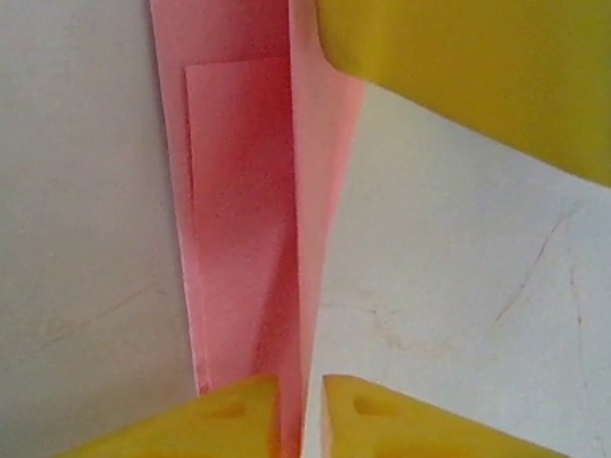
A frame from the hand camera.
How far is the spot at (213, 190) away from the folded pink paper at (234, 114) (m)? Number only. Answer: 0.012
The spot at (362, 300) or the spot at (5, 384), which one's closer? Answer: spot at (5, 384)
The spot at (362, 300) to the spot at (230, 327), how far (m)? Number only. Answer: 0.032
Check whether the distance from the camera to the folded pink paper at (234, 114) is below 0.05 meters. (Y/N) Answer: N
The spot at (553, 287) or the spot at (230, 327), farther from camera? Answer: spot at (553, 287)
